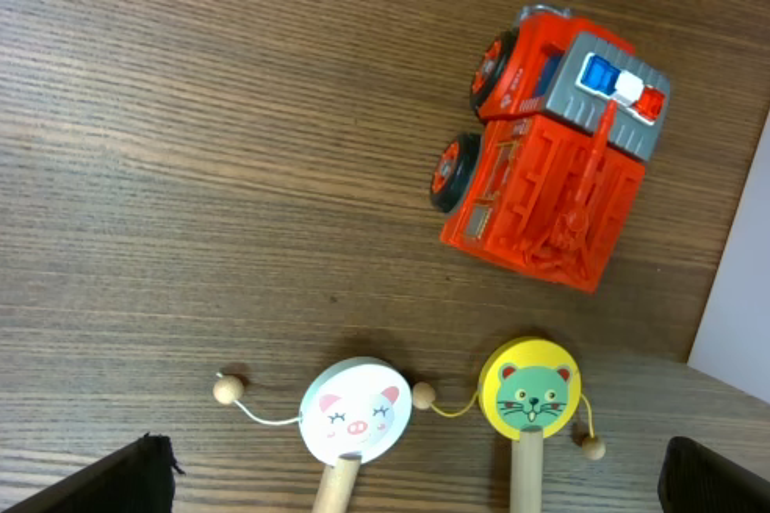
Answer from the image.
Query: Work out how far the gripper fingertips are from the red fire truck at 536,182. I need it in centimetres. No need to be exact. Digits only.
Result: 10
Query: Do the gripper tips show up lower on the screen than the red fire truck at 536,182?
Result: yes
